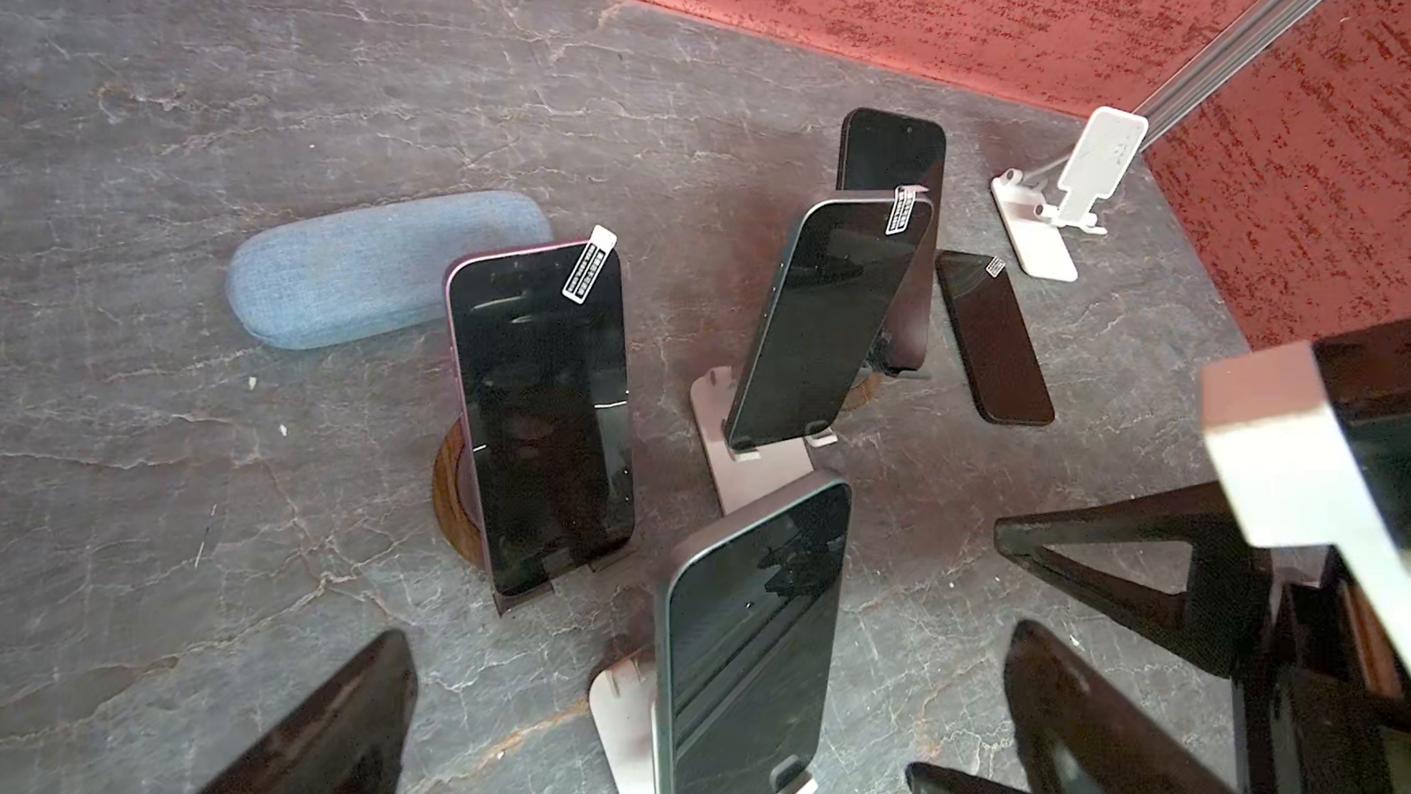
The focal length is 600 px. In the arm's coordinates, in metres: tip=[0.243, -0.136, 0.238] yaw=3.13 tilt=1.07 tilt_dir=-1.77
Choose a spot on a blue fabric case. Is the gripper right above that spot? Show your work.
Blue fabric case: pixel (342, 276)
Spot straight below the gripper: (539, 708)
Gap right in the image ≈ -0.129 m
Gap up in the image ≈ 0.178 m
Image right, in the arm's axes = (cos(yaw), sin(yaw)) = (cos(3.13), sin(3.13)) = (-1.000, 0.012)
Image up, in the arm's axes = (-sin(yaw), cos(yaw)) = (-0.012, -1.000)
Move = gap right × image right + gap up × image up = -0.129 × (-1.000, 0.012) + 0.178 × (-0.012, -1.000) = (0.127, -0.180) m
Goal = tip + move = (0.243, -0.136) + (0.127, -0.180) = (0.370, -0.316) m
Distance to move = √(0.127² + (-0.180)²) = 0.220 m
Lined up (within 0.02 m)? 0.220 ≥ 0.02, so no
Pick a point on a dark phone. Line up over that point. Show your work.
Dark phone: pixel (536, 346)
Spot straight below the gripper: (539, 708)
Gap right in the image ≈ -0.029 m
Gap up in the image ≈ 0.114 m
Image right, in the arm's axes = (cos(yaw), sin(yaw)) = (cos(3.13), sin(3.13)) = (-1.000, 0.012)
Image up, in the arm's axes = (-sin(yaw), cos(yaw)) = (-0.012, -1.000)
Move = gap right × image right + gap up × image up = -0.029 × (-1.000, 0.012) + 0.114 × (-0.012, -1.000) = (0.028, -0.114) m
Goal = tip + move = (0.243, -0.136) + (0.028, -0.114) = (0.271, -0.250) m
Distance to move = √(0.028² + (-0.114)²) = 0.117 m
Lined up before the move (within 0.02 m)? 0.117 ≥ 0.02, so no
